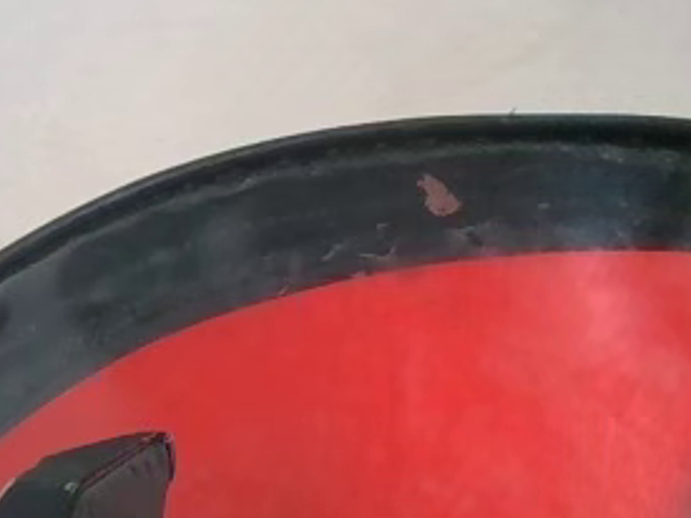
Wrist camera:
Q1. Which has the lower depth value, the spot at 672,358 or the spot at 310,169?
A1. spot at 672,358

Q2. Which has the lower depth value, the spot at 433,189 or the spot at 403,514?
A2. spot at 403,514

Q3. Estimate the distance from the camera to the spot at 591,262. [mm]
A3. 134

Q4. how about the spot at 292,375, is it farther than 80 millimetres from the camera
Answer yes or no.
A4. yes

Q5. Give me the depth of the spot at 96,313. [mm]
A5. 141

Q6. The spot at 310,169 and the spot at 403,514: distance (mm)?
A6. 61

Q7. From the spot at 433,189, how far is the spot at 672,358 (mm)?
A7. 44

